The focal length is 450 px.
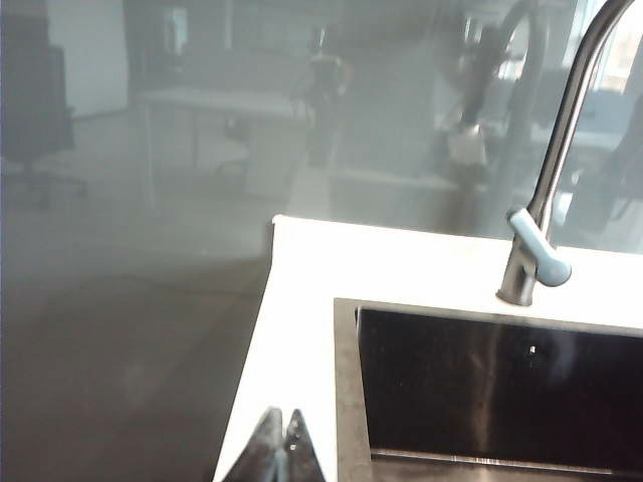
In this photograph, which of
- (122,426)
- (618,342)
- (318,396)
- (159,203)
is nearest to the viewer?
(318,396)

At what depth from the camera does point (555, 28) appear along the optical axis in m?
0.569

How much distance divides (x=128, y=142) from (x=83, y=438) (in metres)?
0.504

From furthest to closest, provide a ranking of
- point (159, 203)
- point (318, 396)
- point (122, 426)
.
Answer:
point (122, 426) > point (159, 203) > point (318, 396)

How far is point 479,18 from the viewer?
0.560 m

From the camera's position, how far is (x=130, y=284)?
66.7cm

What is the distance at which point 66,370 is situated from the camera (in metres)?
0.710

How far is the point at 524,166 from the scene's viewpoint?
636mm

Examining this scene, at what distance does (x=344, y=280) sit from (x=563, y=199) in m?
0.341

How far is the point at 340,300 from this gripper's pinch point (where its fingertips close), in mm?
451

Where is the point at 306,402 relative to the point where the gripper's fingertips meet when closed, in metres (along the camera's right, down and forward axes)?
(-0.010, 0.093, 0.278)

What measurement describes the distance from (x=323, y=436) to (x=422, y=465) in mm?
305

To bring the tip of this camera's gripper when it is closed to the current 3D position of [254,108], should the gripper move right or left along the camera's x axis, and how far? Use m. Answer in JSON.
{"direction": "left", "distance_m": 0.088}

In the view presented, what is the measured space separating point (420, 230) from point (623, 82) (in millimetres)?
326

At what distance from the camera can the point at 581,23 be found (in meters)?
0.568

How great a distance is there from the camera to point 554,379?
1.847 feet

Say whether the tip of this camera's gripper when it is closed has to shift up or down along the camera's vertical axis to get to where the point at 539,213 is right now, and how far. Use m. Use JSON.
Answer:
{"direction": "up", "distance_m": 0.073}

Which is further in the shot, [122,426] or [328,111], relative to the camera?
[122,426]

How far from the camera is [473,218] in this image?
660 millimetres

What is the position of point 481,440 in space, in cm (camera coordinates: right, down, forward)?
(19.4, 25.4, 58.7)

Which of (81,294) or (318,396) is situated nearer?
(318,396)

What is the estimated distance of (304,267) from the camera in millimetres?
631

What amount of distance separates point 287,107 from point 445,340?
0.352 meters

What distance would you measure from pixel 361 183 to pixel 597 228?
36.0cm

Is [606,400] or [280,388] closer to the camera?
[280,388]

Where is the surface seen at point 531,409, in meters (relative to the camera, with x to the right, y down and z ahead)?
(0.253, 0.210, 0.575)

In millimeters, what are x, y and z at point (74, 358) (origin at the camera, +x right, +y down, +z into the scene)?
(-392, 180, 705)
